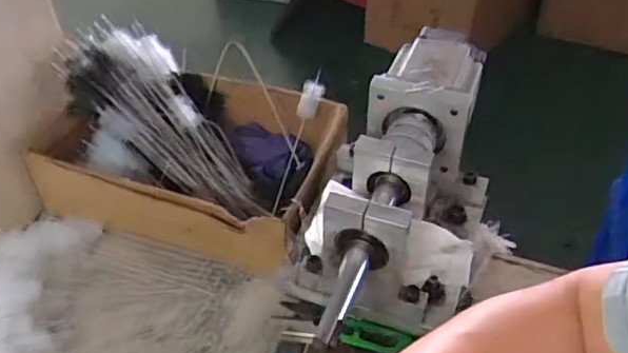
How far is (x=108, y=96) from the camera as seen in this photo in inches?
24.98

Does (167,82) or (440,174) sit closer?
(440,174)

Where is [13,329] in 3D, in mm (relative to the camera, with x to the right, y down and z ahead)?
(-249, 127, 518)

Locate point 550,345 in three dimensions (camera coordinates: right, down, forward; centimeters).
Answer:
(12.9, 9.2, 33.7)

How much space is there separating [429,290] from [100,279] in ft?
0.98

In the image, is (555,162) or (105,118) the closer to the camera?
(105,118)

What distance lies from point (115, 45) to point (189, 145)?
13.4 cm

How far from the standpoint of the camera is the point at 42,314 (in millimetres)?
536

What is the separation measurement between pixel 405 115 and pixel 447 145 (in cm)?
4.6

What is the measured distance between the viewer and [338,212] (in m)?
0.43

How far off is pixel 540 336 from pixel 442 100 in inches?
9.26

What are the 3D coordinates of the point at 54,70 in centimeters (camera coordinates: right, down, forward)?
(-26.3, -10.8, 63.3)

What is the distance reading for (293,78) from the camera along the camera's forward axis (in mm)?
2791

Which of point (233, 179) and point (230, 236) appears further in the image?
point (233, 179)

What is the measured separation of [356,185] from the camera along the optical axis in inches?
19.96

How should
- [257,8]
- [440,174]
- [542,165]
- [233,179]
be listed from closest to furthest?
[440,174] → [233,179] → [542,165] → [257,8]

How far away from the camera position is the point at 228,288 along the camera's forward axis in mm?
591

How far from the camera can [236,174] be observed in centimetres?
64.5

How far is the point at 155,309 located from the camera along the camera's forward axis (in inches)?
22.40

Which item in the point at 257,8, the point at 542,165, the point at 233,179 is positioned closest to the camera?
the point at 233,179

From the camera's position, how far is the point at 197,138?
25.44 inches

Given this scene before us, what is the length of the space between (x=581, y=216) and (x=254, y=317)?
73.99 inches

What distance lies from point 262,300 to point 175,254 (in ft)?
0.35
